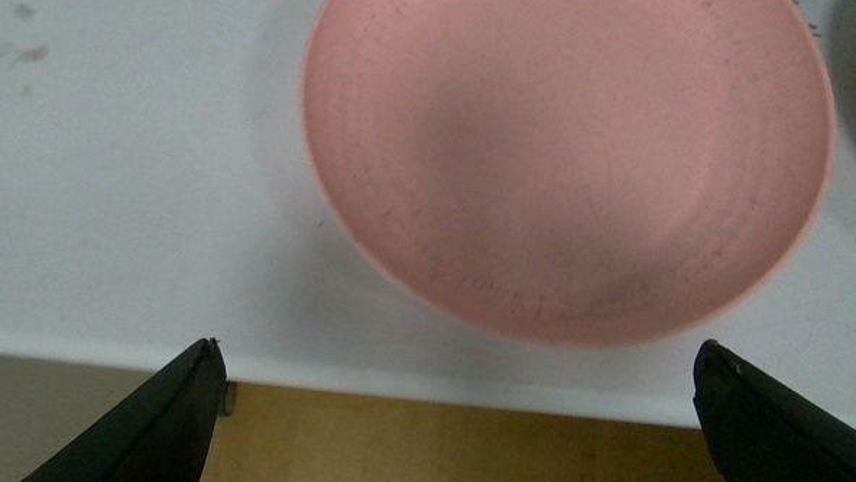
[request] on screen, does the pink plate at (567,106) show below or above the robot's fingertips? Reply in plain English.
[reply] In the image, the pink plate at (567,106) is above the robot's fingertips.
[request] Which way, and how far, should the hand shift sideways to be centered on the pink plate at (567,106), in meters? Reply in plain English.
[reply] The off-center distance of the pink plate at (567,106) from the gripper centerline is 0.074m right.
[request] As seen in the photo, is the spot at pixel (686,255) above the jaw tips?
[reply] Yes.
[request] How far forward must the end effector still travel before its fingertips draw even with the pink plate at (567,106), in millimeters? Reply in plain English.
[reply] Ignoring sideways offset, the pink plate at (567,106) is ahead of the fingertips along the gripper's pointing direction by 186mm.
